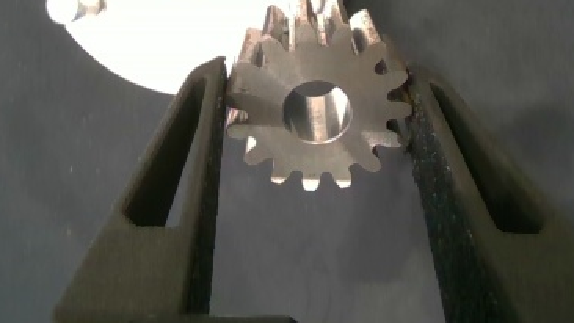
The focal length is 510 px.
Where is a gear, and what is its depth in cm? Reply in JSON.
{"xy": [319, 71], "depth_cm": 10.9}
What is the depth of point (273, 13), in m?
0.120
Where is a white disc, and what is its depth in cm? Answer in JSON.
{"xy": [162, 30], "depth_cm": 22.4}
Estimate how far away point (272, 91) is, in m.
0.112
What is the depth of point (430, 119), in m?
0.099
